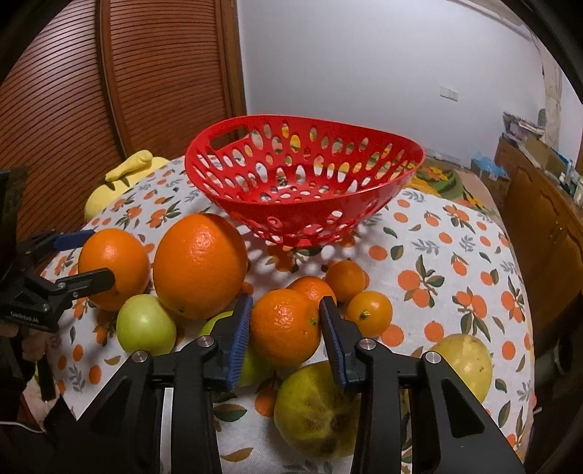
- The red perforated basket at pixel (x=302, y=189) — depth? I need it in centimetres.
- around 31.3 cm
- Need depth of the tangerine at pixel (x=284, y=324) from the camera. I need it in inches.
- around 4.1 in
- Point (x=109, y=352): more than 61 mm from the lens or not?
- yes
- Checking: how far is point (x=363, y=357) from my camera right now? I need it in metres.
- around 0.071 m
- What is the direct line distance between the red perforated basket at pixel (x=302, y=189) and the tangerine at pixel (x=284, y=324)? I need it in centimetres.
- around 24.0 cm
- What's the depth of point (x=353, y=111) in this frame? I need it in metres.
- around 1.737 m
